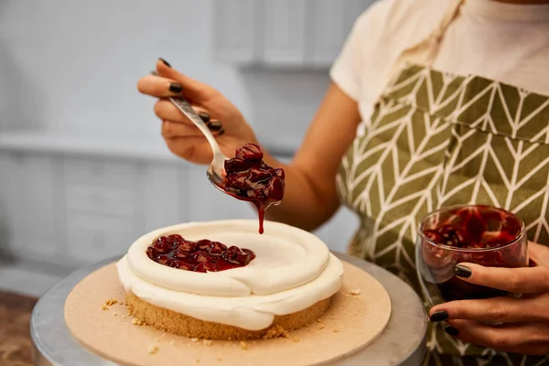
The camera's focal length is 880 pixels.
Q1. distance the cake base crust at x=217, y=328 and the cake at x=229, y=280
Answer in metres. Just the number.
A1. 0.040

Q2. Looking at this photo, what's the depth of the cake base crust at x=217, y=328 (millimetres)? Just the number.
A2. 713

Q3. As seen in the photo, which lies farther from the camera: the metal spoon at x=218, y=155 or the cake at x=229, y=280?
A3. metal spoon

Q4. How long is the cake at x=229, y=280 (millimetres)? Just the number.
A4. 185

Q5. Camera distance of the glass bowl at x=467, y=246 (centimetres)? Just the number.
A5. 80.4

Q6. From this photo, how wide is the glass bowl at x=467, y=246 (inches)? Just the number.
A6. 4.0

